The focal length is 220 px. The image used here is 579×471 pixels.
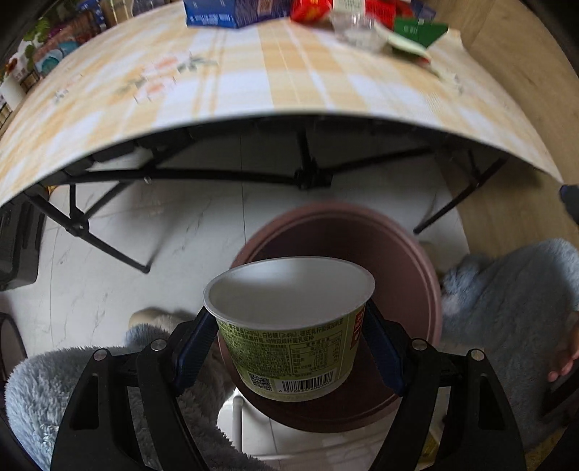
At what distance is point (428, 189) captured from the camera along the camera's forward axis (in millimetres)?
708

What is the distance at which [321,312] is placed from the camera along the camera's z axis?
0.265 feet

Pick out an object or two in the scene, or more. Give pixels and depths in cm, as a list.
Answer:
- green paper bowl (289, 326): 7.3 cm
- brown-pink trash bin (416, 261): 24.6 cm
- table (253, 72): 9.8 cm

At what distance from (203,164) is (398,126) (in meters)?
0.67

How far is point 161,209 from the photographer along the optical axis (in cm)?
59.1

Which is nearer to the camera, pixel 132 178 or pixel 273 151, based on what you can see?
pixel 132 178

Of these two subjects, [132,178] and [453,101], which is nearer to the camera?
[453,101]

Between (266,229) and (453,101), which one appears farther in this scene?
(266,229)

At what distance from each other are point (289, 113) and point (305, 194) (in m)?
0.56

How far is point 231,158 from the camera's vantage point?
666 mm

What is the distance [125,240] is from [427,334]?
0.76 m

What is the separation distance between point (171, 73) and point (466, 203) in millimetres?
920

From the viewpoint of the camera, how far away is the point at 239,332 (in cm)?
7.8

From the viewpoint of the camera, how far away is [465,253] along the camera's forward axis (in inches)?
25.07

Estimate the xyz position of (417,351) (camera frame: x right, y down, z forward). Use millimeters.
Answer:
(48, 41, 65)

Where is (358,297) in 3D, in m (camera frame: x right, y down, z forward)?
(0.030, 0.024, 0.089)

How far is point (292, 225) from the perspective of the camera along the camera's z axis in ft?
0.81

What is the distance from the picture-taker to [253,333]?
74 mm
